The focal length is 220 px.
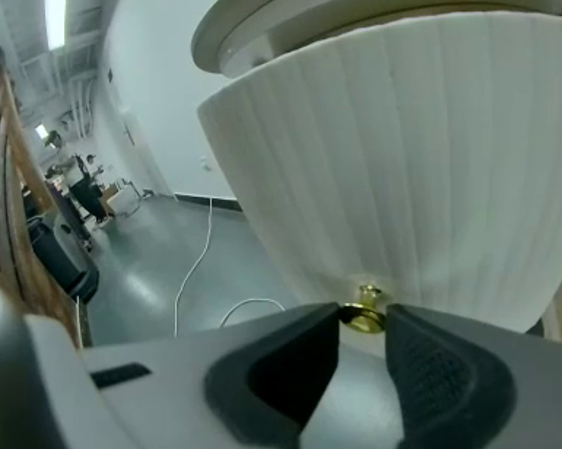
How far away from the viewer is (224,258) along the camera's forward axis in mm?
1308

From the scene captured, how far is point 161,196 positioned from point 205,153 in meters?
1.553

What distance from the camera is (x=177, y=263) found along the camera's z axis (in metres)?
1.476

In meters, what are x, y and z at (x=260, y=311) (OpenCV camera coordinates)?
(-0.094, 0.352, 0.918)

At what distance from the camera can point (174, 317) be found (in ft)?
3.600

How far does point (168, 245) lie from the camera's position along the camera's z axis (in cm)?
170.4

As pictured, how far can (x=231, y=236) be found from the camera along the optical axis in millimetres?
1451

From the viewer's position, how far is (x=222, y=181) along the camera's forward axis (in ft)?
5.450

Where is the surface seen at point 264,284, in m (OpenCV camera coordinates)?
(-0.078, 0.271, 1.024)

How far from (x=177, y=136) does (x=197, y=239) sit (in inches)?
33.62

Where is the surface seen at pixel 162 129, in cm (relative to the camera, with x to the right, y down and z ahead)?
(-109.0, -79.2, 187.8)

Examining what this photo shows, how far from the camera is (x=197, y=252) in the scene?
4.822 ft

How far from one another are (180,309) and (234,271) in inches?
13.20

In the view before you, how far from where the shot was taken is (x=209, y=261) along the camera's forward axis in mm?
1341

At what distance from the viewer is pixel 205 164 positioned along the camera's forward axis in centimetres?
168.1

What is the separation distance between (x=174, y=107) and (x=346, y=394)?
6.393 ft

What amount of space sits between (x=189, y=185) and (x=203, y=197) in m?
0.224
